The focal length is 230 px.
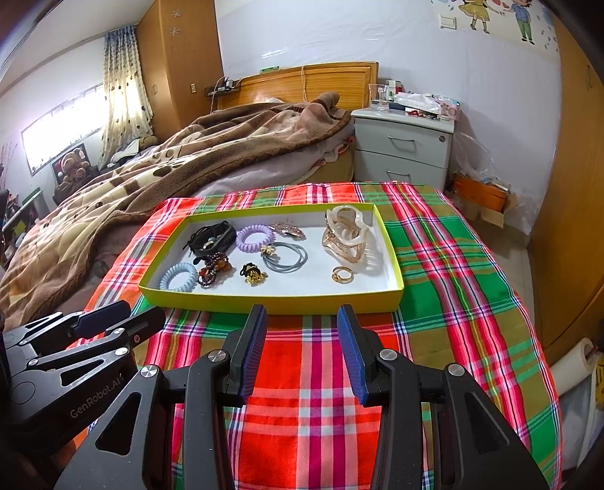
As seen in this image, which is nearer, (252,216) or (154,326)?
(154,326)

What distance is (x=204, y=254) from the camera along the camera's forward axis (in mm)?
281

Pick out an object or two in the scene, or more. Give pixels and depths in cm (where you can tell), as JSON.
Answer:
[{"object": "gold ring", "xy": [342, 273]}, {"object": "yellow-green tray", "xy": [271, 303]}, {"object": "wooden wardrobe", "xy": [569, 226]}, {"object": "grey nightstand", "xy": [404, 150], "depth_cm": 74.5}]

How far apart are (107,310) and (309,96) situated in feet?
4.872

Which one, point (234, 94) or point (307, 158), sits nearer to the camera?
point (307, 158)

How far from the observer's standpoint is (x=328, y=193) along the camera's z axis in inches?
15.05

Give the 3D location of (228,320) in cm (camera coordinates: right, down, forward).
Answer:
(-7.1, 6.7, 21.6)

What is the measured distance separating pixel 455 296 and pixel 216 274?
0.269 meters

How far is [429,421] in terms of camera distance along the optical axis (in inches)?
4.76

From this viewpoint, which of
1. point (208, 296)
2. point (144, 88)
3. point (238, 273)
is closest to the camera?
point (208, 296)

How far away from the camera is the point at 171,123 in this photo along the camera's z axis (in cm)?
161.2

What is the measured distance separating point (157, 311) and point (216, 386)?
0.104 m

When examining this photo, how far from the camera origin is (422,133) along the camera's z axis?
0.661 m

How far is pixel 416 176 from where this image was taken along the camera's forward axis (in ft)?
2.544

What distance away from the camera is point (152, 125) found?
1.846 metres

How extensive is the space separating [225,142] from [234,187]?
1.791ft

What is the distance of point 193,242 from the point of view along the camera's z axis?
29.5 cm

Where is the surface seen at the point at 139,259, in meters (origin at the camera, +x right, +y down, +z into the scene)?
(-0.254, 0.009, 0.304)
